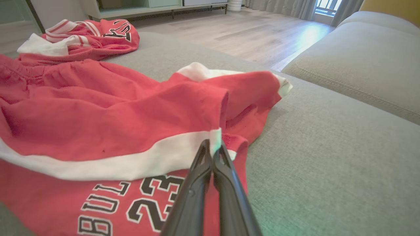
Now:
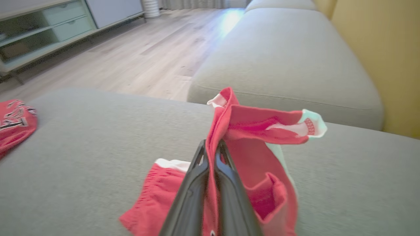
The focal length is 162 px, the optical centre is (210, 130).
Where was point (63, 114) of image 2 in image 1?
[164, 46]
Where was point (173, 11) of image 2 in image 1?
[254, 10]
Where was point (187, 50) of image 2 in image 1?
[262, 48]
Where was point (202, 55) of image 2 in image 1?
[277, 56]
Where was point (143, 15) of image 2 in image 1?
[226, 6]
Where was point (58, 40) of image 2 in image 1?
[148, 6]
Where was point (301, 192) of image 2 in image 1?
out of view
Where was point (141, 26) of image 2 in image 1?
[221, 16]
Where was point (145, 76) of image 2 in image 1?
hidden
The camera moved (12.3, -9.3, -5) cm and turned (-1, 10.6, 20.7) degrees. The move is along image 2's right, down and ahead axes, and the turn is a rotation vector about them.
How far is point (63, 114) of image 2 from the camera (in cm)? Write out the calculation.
Same point in image 1: (164, 46)
Lens distortion: too large to triangulate
Estimated depth ≈ 36.3 cm
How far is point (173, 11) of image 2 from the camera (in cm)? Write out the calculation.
Same point in image 1: (254, 10)
Lens distortion: small
Without the rotation = (254, 10) rotated by (1, -10.6, -20.7) degrees = (179, 4)
Shift in y = 4 - 11 = -7 px, too small to triangulate
Estimated depth ≈ 310.0 cm
